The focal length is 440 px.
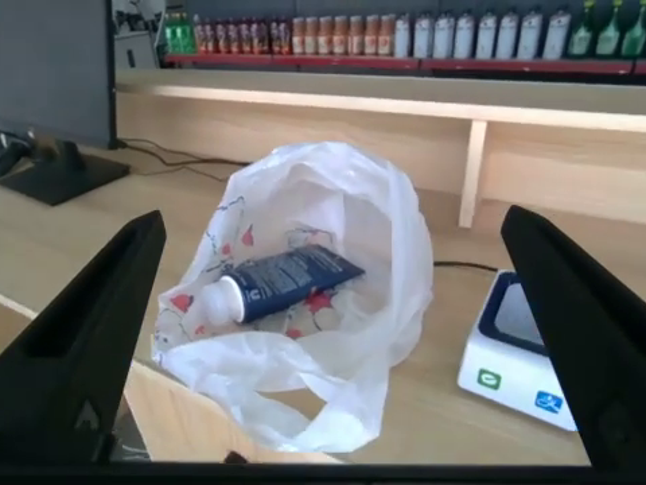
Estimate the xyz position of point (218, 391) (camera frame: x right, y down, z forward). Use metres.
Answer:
(-0.086, 0.123, 0.359)

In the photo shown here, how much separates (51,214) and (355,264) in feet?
1.749

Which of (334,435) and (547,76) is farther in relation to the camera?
(547,76)

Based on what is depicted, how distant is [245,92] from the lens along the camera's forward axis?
0.715m

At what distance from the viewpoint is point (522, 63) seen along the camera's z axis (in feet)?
6.355

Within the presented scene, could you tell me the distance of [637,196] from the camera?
0.593 m

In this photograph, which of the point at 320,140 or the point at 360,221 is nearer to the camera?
the point at 360,221

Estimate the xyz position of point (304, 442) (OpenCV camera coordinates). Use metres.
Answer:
(-0.013, 0.145, 0.317)

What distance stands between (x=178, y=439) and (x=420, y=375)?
0.273 meters

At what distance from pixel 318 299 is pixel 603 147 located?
43.3 cm

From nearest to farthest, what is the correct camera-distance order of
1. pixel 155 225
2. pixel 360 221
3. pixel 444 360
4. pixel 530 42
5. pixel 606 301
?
pixel 606 301 < pixel 155 225 < pixel 444 360 < pixel 360 221 < pixel 530 42

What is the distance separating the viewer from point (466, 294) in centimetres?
49.2

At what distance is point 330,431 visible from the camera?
1.027 feet

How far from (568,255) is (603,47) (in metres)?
2.131

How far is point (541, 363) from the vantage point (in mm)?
332

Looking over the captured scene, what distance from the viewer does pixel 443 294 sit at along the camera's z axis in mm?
497

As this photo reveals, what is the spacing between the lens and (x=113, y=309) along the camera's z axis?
87 millimetres

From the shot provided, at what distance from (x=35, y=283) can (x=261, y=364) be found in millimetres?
360

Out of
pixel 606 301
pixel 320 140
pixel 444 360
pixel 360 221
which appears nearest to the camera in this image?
pixel 606 301

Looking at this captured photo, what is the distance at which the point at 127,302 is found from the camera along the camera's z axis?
95 millimetres

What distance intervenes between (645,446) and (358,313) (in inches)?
15.44

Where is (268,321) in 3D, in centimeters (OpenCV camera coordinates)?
(-5.7, 8.2, 45.5)
